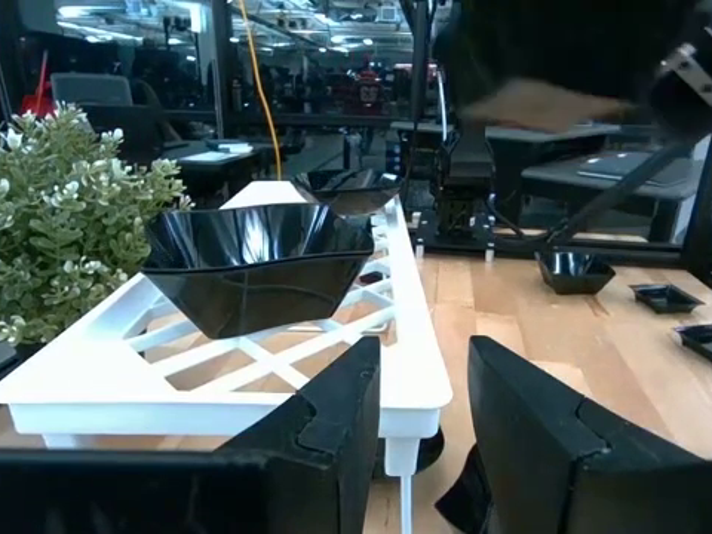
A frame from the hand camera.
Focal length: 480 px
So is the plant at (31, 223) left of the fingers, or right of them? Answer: left
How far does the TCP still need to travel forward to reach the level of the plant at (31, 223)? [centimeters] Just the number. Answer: 15.7
